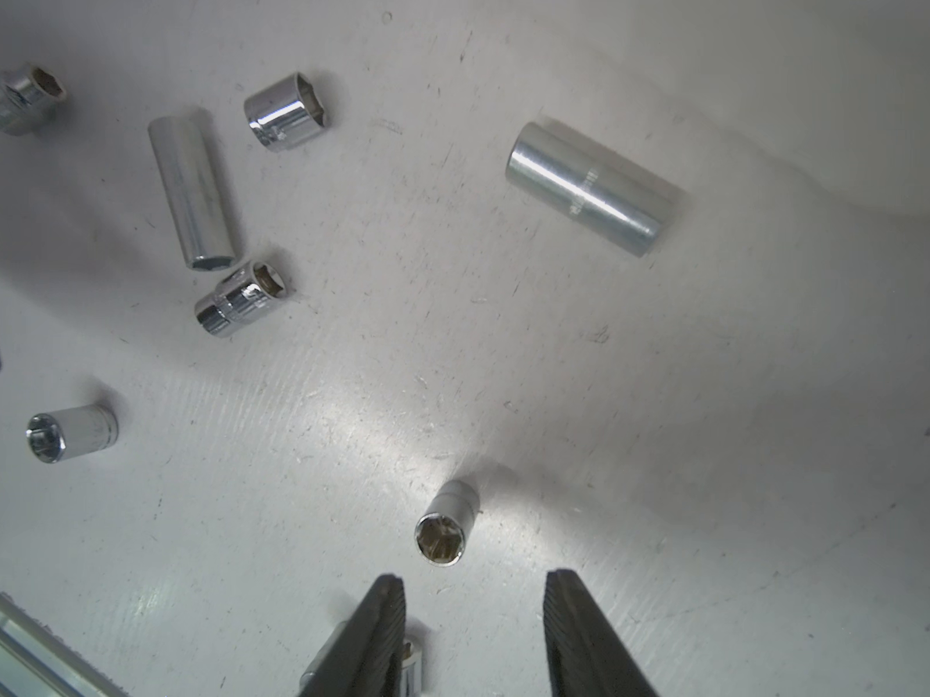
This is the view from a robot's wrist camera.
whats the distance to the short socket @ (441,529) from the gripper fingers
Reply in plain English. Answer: The short socket @ (441,529) sits 29 millimeters from the gripper's fingertips.
